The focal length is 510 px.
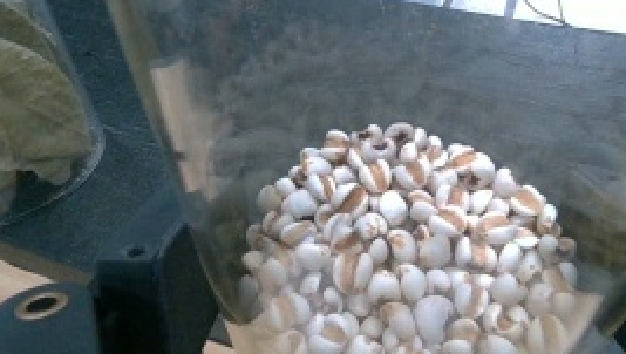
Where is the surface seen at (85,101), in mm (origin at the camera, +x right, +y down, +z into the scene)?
(-81, -27, 188)

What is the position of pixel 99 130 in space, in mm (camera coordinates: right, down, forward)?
(-79, -18, 197)

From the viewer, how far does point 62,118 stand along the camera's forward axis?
0.564 feet

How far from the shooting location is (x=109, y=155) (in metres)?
0.195

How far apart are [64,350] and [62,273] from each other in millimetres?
121

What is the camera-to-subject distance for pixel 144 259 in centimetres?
7.0

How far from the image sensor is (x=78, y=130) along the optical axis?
0.592ft

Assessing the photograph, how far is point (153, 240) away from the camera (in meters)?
0.074

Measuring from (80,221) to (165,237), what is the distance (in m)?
0.113

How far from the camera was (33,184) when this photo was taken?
171 millimetres

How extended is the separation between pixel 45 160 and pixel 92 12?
134 millimetres

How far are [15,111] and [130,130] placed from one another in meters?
0.051

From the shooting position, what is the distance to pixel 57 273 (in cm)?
16.8

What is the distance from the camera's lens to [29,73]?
15.8cm

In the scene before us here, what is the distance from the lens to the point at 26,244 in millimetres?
168

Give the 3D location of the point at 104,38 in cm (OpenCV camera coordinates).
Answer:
(-10.1, -6.8, 25.5)
